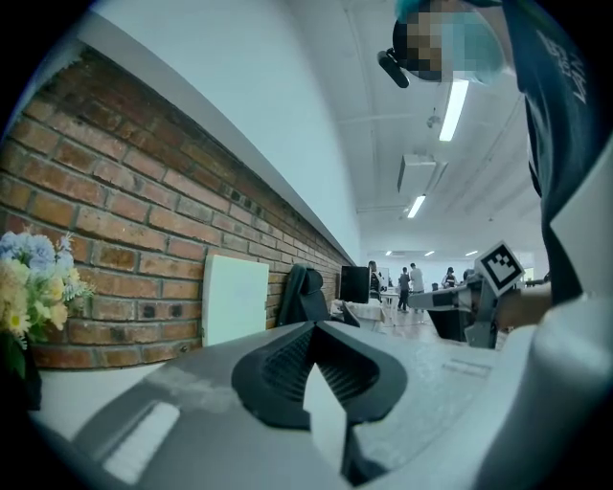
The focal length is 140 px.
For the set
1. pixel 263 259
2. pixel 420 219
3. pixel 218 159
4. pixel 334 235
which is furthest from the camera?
pixel 420 219

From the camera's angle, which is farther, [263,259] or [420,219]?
[420,219]

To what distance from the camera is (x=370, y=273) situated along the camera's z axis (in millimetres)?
1827

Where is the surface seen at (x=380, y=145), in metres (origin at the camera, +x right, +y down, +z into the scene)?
(1.160, -1.695, 1.939)

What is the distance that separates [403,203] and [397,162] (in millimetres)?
1513

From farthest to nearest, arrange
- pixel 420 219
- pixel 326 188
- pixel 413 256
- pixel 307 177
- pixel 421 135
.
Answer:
pixel 413 256
pixel 420 219
pixel 421 135
pixel 326 188
pixel 307 177

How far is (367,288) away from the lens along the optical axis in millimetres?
1736

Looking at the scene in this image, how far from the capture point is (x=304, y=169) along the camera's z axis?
0.707 metres

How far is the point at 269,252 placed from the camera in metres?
0.695

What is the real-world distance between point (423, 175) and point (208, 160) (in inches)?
115.53

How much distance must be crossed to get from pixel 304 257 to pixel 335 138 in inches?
57.49

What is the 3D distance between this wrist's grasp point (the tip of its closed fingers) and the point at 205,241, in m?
0.447

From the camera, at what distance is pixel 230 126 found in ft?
0.989

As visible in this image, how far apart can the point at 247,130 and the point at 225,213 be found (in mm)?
285

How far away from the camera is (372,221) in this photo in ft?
14.762

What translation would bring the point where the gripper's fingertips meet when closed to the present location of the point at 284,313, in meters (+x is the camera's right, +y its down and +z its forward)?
(-0.136, 0.277, 0.578)

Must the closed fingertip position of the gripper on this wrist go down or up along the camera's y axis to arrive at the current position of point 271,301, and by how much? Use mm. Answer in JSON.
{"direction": "down", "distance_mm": 218}

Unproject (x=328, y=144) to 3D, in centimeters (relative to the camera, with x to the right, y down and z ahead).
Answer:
(16.2, -94.6, 114.1)

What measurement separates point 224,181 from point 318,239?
38.81 inches

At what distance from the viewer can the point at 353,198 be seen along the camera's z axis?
302.2cm

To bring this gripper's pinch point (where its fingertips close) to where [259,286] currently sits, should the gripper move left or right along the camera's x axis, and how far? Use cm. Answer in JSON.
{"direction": "left", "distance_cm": 20.1}

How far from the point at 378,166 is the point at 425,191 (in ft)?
3.793

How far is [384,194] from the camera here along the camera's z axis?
3.202 metres

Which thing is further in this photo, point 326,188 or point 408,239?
point 408,239

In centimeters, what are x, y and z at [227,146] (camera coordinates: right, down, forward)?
(-27.3, -33.7, 37.9)

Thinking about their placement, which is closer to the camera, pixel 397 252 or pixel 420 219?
pixel 420 219

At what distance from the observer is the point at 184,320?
0.308 meters
